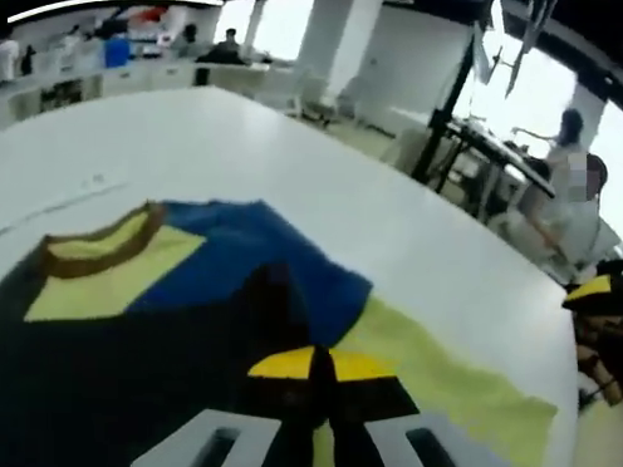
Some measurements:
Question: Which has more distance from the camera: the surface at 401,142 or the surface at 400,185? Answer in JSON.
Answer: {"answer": "surface at 401,142"}

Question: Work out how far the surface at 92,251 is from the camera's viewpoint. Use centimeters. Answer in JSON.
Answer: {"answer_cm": 15.9}

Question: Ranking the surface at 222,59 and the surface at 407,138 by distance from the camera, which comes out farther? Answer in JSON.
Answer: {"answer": "surface at 222,59"}

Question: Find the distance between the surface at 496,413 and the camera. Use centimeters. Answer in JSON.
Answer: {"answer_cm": 13.4}

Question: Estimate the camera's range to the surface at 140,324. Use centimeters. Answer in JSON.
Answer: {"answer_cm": 13.1}

